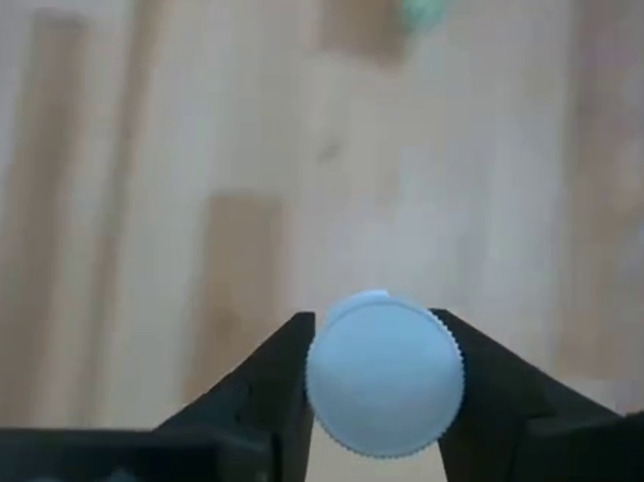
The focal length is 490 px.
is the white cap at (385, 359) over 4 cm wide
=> no
